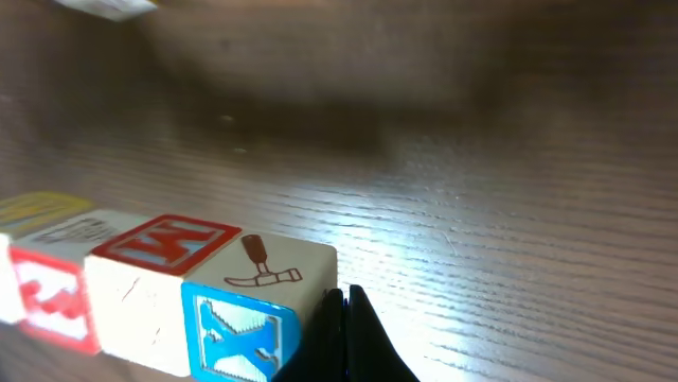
[request] The spot at (440, 258): more than 70 millimeters from the lens or not?
[reply] yes
[request] Estimate the camera's range to the spot at (123, 104). Measure in mm.
[reply] Approximately 195 millimeters.
[request] Please tell me the depth of the spot at (162, 275) as seen from the camera. Measure in mm.
[reply] Maybe 78 millimeters.
